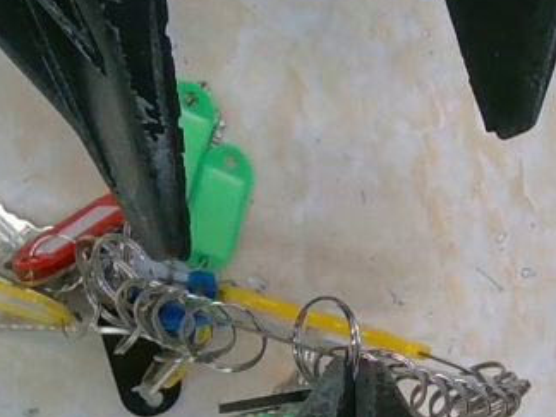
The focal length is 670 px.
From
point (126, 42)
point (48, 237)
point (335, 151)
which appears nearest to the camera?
point (126, 42)

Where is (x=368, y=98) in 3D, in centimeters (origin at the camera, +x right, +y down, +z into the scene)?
(4.0, -4.7, 29.5)

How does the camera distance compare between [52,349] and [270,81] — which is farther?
[270,81]

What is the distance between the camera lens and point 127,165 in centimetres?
11.3

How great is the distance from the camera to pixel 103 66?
0.10 m

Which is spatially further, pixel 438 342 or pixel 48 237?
pixel 438 342

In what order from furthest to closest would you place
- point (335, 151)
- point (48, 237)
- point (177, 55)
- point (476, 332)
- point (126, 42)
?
point (476, 332) > point (335, 151) > point (177, 55) > point (48, 237) > point (126, 42)

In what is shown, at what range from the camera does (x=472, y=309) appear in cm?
30.8

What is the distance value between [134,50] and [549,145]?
0.944ft

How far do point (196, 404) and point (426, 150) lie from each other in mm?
150

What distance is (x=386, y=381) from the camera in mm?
121

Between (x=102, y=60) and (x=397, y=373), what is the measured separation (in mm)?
103

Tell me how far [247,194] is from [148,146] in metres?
0.15

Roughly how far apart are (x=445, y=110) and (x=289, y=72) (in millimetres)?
80

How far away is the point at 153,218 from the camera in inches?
4.63

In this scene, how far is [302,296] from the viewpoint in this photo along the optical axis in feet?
0.90

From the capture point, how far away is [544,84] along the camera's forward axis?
0.508 feet

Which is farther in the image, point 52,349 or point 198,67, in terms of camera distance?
point 198,67

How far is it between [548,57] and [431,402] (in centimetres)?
9.0

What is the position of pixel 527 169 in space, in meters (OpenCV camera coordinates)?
(0.126, -0.020, 0.330)

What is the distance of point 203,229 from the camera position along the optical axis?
0.830 feet

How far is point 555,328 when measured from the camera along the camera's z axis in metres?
0.33

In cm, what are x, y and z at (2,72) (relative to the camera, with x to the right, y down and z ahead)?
(-8.8, -4.3, 23.8)
